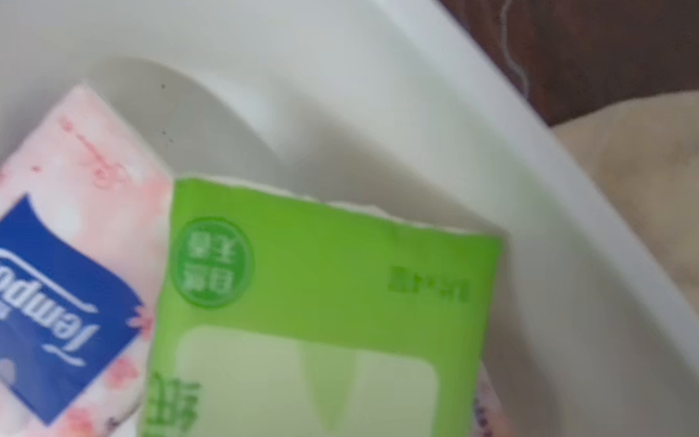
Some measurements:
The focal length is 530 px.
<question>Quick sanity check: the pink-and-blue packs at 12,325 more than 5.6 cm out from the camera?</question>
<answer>yes</answer>
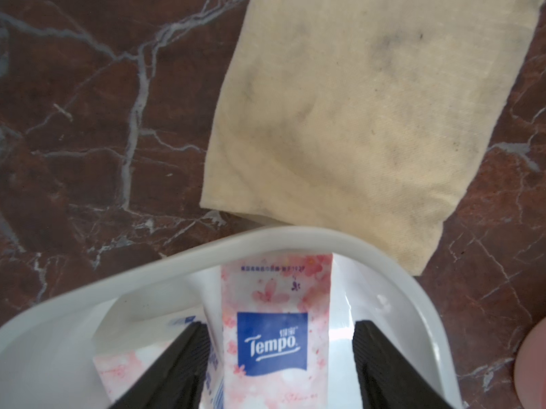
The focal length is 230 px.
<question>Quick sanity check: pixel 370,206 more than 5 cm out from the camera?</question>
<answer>yes</answer>
